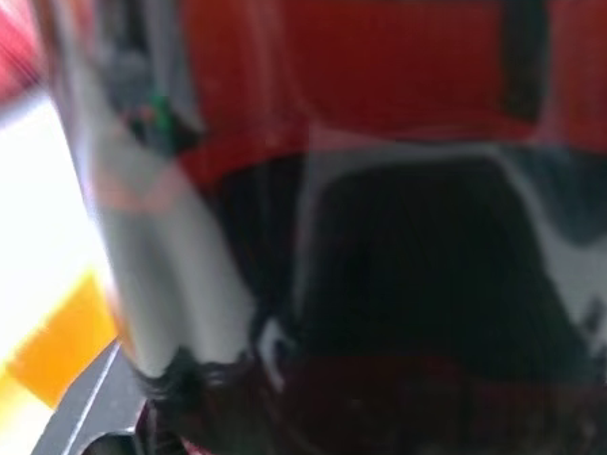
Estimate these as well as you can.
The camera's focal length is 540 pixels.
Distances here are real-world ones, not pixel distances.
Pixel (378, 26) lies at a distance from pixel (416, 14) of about 0.3 centimetres.
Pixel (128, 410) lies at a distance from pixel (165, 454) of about 0.8 centimetres.
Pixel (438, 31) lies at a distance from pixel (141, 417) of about 5.1 centimetres.
